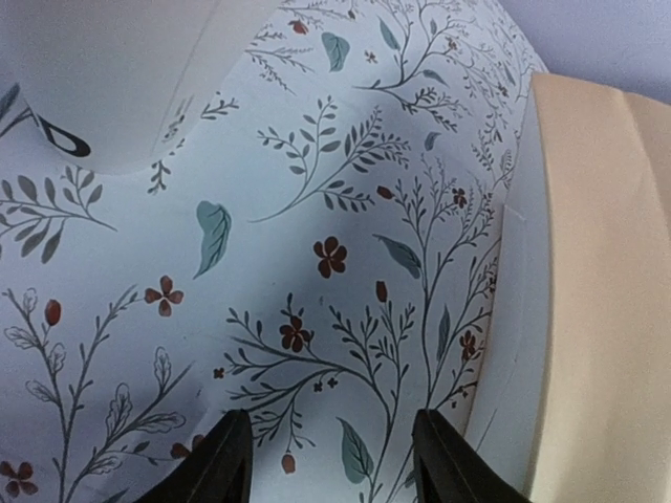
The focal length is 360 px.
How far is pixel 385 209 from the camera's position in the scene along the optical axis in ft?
0.56

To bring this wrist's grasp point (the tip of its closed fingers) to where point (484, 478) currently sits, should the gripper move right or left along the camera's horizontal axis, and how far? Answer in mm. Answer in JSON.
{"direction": "right", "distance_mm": 30}

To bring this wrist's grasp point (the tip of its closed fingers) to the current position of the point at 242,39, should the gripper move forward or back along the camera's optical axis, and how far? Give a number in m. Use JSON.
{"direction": "back", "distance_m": 0.024}

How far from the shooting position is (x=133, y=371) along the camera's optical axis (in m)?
0.10

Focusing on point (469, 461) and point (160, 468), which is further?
point (160, 468)

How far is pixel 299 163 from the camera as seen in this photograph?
5.92 inches

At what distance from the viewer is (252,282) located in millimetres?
127

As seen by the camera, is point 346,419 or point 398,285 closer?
point 346,419

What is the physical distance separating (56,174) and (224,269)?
0.233 feet

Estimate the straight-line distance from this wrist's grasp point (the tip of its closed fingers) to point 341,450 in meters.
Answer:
0.05

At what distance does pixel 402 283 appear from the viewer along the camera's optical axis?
0.17m

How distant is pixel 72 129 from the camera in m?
0.07

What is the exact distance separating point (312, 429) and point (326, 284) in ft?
0.19

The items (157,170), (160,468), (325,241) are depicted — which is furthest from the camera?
(325,241)

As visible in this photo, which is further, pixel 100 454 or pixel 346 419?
pixel 346 419

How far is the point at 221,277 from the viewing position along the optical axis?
4.77 inches

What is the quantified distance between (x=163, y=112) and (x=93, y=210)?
4.9 centimetres

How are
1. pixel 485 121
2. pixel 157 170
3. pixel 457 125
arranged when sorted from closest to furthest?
pixel 157 170 < pixel 457 125 < pixel 485 121

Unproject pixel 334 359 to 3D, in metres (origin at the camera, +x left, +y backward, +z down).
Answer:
(-0.001, -0.137, 0.045)

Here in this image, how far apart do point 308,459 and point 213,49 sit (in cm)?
13.5

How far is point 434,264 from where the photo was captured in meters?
0.18

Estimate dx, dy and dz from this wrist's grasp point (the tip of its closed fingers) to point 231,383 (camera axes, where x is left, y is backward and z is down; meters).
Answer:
(0.035, -0.019, -0.005)

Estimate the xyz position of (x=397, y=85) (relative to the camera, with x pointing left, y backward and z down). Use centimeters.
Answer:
(-4.1, -20.4, -10.0)

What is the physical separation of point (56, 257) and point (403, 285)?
14.4cm

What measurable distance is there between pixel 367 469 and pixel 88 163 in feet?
0.52

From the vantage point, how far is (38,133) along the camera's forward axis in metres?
0.09

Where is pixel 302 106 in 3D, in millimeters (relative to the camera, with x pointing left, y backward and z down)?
(14, -160, -66)
